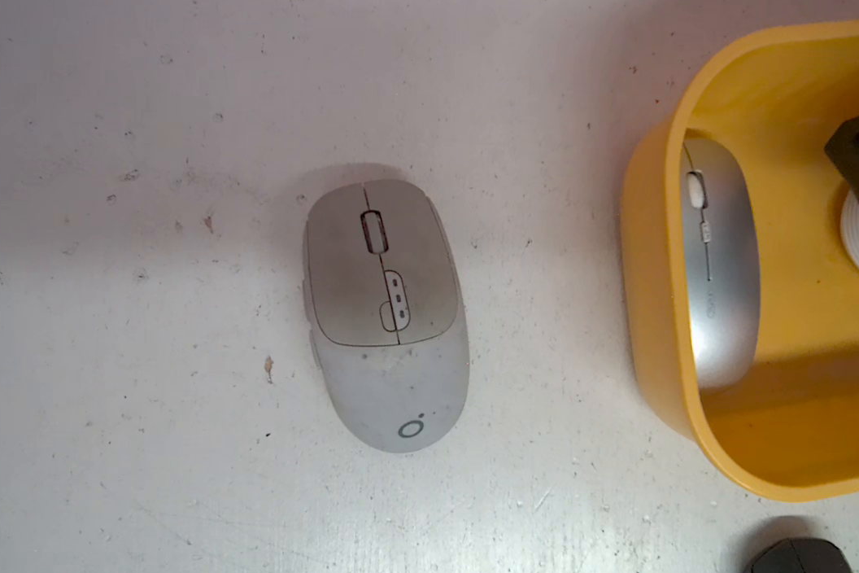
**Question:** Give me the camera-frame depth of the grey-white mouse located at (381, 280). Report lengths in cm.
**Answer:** 21.1 centimeters

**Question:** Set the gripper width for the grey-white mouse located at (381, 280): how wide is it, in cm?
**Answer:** 6.0 centimeters

